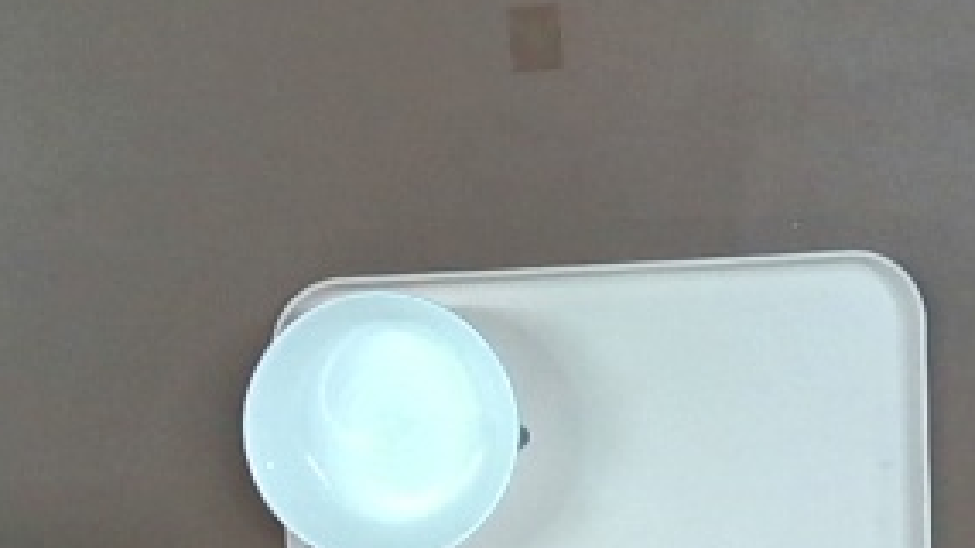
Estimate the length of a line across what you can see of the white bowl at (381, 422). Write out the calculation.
Real size ≈ 12.0 cm
Edge pixels: (244, 428), (518, 428)
Size in the image = 518 - 244 = 274 px
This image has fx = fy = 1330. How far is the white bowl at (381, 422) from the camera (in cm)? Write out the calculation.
Distance = focal length × real size / size in the image = 1330 × 12.0 / 274 = 58.2 cm
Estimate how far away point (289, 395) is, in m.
0.59
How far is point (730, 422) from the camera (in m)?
0.63
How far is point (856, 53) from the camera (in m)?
0.61
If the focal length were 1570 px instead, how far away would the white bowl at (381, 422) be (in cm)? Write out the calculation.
Distance = focal length × real size / size in the image = 1570 × 12.0 / 274 = 68.8 cm
